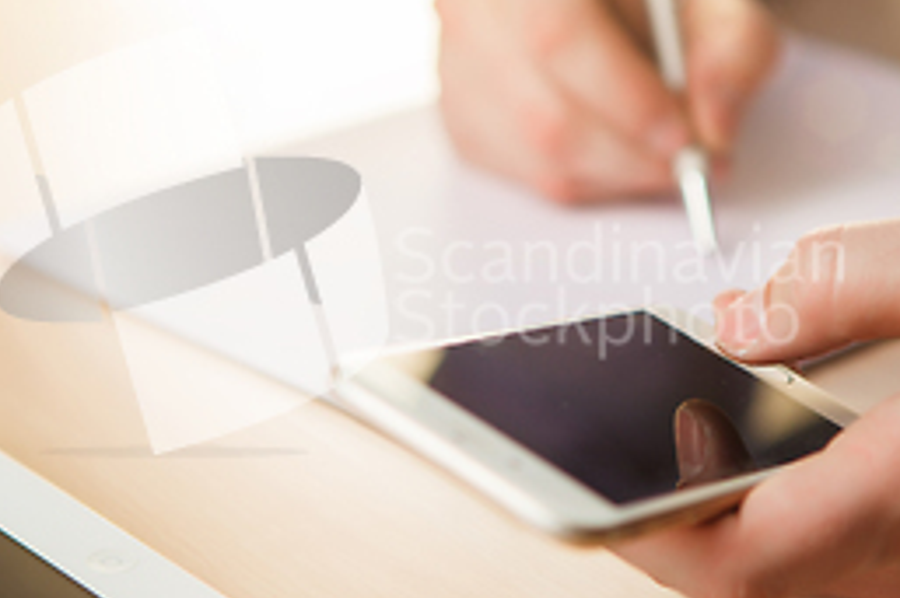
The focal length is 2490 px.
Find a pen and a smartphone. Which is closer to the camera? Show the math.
Pen: pixel (670, 36), depth ≈ 73.3 cm
Smartphone: pixel (597, 421), depth ≈ 49.5 cm
Depths: 49.5 < 73.3
Closer: smartphone
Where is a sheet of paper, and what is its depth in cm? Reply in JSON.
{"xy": [761, 197], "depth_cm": 69.0}
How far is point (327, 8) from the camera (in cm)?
85.0
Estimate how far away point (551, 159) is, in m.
0.691
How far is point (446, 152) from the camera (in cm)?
71.6
